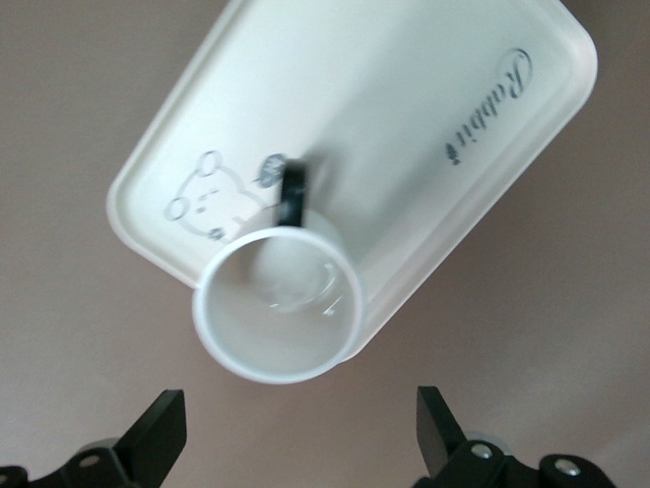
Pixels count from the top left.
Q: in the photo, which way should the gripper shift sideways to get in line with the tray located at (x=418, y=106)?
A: right
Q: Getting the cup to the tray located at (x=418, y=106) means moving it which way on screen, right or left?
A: right
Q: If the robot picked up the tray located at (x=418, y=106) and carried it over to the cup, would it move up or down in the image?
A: down
